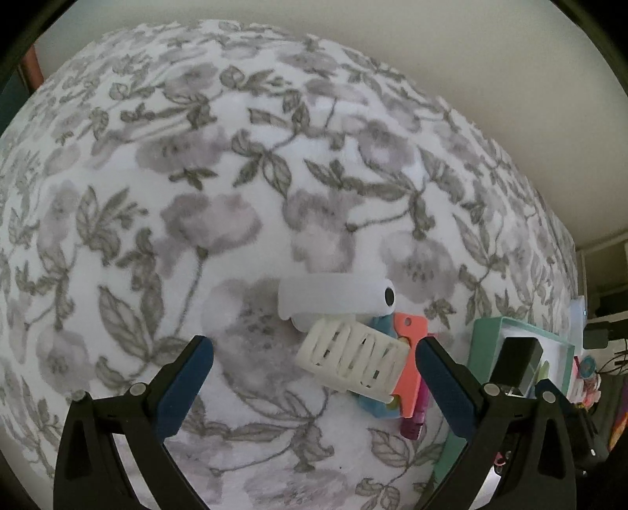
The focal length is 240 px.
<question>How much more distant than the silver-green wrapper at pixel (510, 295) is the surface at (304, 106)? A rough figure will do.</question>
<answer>Not in view.</answer>
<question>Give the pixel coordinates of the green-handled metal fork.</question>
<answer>Not in view.</answer>
<question>How far into the scene is the white slotted clip, counting from the camera? A rough figure will do.</question>
<answer>10 cm.</answer>
